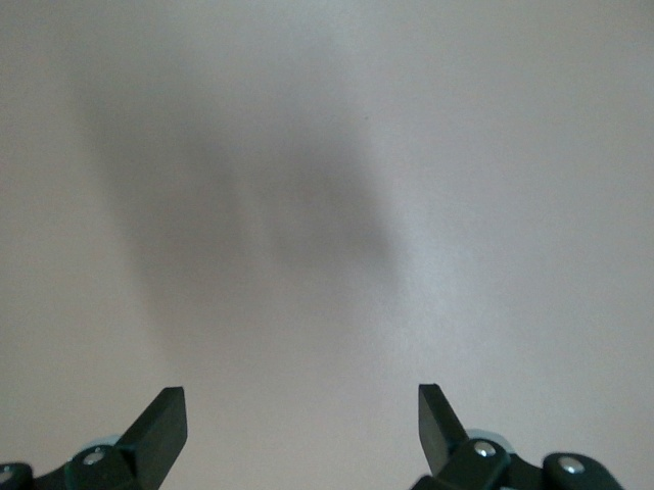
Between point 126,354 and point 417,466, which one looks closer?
point 417,466

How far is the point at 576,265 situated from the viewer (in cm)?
38.3

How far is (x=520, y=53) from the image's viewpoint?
0.385 metres

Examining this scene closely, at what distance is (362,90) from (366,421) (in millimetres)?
341

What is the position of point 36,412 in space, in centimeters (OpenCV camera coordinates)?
(-33.7, 19.2, 45.1)

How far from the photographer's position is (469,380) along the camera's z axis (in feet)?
1.301

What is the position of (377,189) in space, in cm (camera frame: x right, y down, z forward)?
(4.9, -5.8, 40.2)

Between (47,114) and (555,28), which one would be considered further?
(47,114)

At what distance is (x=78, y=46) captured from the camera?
43.6 centimetres

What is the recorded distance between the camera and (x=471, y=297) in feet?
1.294

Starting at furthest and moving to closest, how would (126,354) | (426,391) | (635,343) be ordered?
1. (126,354)
2. (635,343)
3. (426,391)

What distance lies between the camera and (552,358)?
1.271 ft

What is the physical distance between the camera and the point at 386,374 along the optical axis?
0.406 metres

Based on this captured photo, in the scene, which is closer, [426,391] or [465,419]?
[426,391]

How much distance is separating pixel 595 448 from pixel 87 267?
563 mm

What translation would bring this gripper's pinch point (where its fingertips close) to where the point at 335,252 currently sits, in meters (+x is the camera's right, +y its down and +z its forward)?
(0.017, -0.054, 0.245)

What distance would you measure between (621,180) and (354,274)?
0.899ft

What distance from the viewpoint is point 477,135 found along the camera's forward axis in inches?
15.38

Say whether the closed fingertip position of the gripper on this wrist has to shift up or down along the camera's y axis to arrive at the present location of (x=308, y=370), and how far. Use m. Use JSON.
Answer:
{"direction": "down", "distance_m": 0.070}

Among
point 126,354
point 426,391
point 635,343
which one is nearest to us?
point 426,391

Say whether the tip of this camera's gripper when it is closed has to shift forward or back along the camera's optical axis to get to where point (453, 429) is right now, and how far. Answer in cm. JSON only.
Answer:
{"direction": "back", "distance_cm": 4.8}

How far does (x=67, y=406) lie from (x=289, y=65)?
1.486 feet

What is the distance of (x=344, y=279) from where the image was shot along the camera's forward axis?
408 millimetres

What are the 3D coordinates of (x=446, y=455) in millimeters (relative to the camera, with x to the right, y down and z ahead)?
(34, 61, 114)

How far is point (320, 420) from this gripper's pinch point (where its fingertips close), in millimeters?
279

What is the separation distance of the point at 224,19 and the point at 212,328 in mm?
330

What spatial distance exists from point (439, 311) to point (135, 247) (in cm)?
33.3
